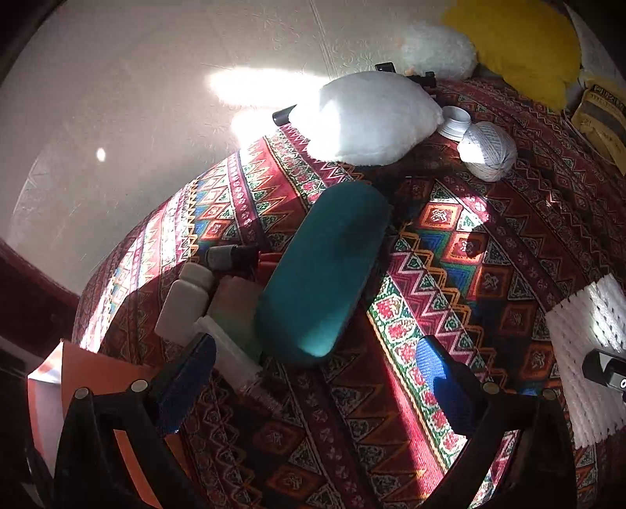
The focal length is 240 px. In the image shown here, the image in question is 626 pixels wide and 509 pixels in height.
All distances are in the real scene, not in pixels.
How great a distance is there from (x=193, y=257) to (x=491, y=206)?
1.114 ft

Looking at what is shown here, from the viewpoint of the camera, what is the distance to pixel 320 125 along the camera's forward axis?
0.241 meters

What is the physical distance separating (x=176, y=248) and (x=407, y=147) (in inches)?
12.03

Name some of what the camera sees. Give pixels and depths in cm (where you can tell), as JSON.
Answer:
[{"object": "teal case", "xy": [324, 269]}, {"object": "patterned cloth", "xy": [508, 250], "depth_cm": 16.4}, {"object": "small white bottle", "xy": [183, 301], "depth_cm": 20.1}]

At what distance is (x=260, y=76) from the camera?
339 mm

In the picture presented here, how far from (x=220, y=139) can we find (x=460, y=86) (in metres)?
0.494

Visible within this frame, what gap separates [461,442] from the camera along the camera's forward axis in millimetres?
110

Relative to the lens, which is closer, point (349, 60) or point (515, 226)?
point (515, 226)

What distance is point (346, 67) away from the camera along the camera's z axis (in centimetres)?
36.8

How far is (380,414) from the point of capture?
14.2 cm

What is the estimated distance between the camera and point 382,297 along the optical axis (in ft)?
0.607

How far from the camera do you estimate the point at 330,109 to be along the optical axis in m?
0.222

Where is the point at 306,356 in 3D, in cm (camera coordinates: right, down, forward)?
(-0.5, 6.1, 15.3)

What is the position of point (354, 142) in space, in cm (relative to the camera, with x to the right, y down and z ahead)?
(4.0, -11.8, 21.1)

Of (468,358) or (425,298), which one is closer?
(468,358)

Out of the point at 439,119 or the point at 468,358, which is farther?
the point at 439,119

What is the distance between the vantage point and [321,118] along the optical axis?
0.777 feet

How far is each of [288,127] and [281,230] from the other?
0.746ft
